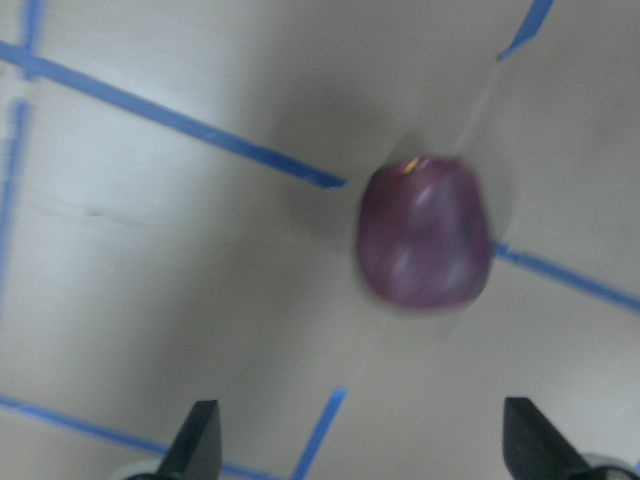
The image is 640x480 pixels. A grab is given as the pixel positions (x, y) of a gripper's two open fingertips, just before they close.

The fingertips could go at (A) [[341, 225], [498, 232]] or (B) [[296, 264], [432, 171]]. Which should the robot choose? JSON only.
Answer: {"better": "A", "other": "finger_hits_object"}

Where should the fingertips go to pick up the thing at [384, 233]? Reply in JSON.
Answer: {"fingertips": [[347, 269], [492, 185]]}

